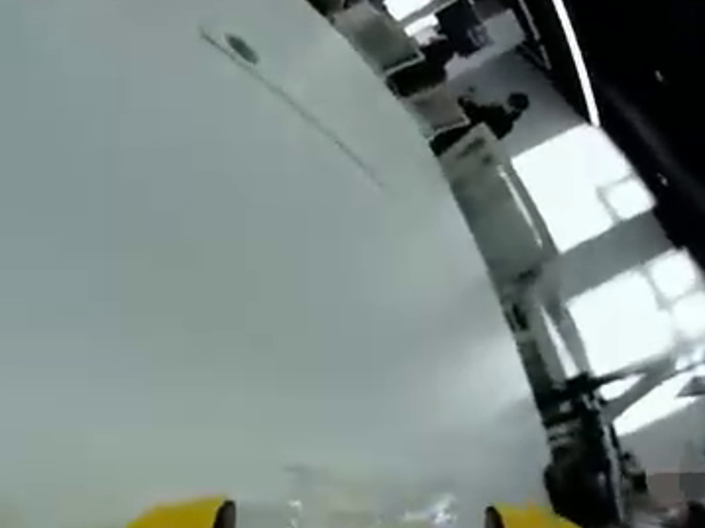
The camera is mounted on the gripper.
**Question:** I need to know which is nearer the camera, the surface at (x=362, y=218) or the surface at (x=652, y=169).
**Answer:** the surface at (x=362, y=218)

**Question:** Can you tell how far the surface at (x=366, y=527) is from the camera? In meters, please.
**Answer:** 0.175 m

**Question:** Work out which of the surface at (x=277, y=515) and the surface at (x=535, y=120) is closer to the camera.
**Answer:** the surface at (x=277, y=515)

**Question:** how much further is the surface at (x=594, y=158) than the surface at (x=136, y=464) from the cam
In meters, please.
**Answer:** 4.283 m

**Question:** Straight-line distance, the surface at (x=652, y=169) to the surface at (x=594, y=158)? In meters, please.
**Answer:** 0.842 m

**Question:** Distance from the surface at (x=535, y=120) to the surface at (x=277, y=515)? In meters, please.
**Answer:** 5.794 m

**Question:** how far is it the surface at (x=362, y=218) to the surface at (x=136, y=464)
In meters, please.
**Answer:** 0.285 m

